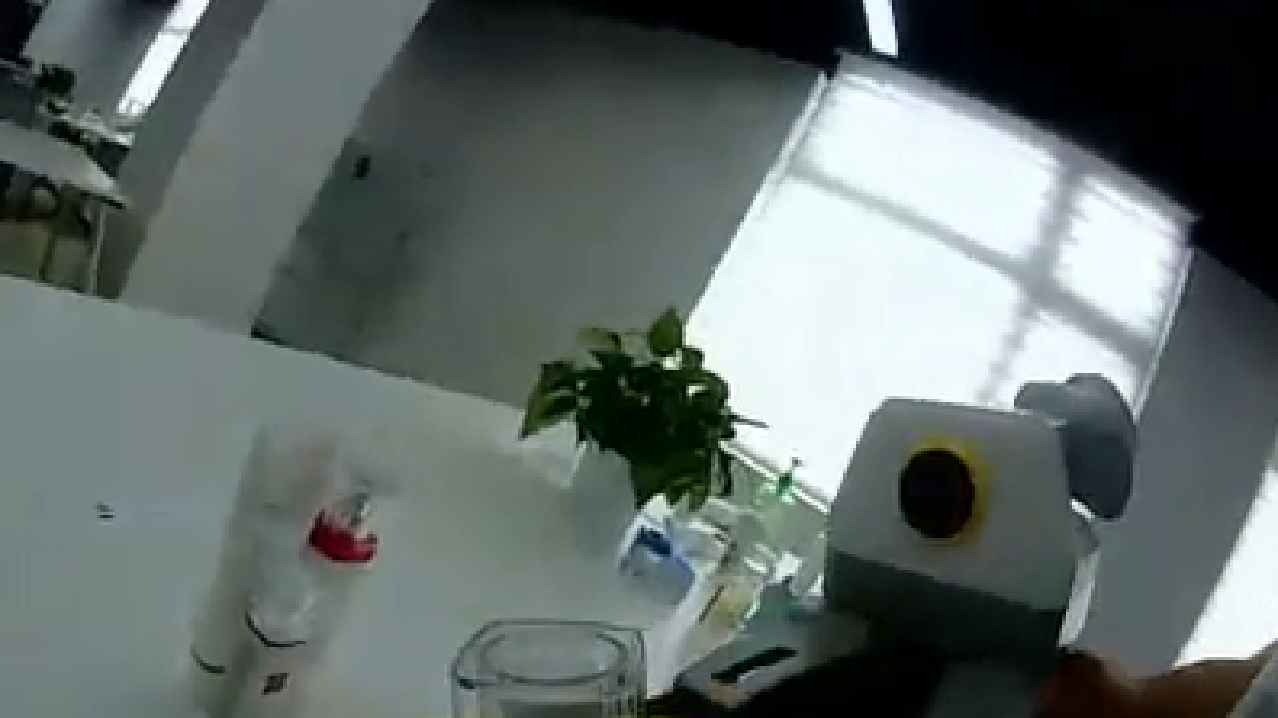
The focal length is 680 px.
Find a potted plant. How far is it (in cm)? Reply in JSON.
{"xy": [642, 397], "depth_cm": 107.7}
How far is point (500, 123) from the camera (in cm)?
317.4
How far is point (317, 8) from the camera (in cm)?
225.1
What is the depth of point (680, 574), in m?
0.962
